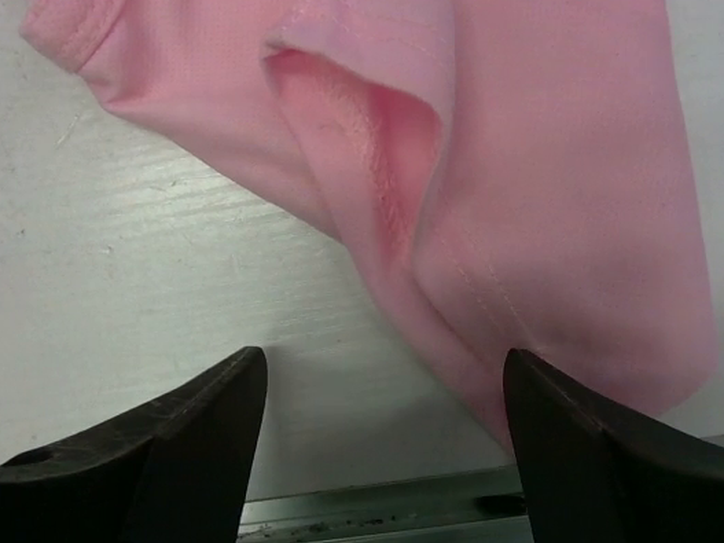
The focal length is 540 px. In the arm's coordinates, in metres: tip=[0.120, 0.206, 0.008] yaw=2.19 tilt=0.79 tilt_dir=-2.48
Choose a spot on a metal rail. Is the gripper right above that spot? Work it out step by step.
Metal rail: pixel (363, 534)
Going straight down, the gripper lands at: (377, 346)
Offset right in the picture ~ -0.004 m
Offset up in the picture ~ -0.057 m
Picture right, in the arm's axes = (cos(yaw), sin(yaw)) = (cos(2.19), sin(2.19)) = (-0.580, 0.814)
Picture up, in the arm's axes = (-sin(yaw), cos(yaw)) = (-0.814, -0.580)
Move = offset right * picture right + offset up * picture up = -0.004 * (-0.580, 0.814) + (-0.057) * (-0.814, -0.580) = (0.049, 0.030) m
New position = tip + move = (0.120, 0.206) + (0.049, 0.030) = (0.169, 0.236) m
Distance to move = sqrt(0.049**2 + 0.030**2) = 0.057 m
Lined up (within 0.02 m)? 0.057 >= 0.02, so no
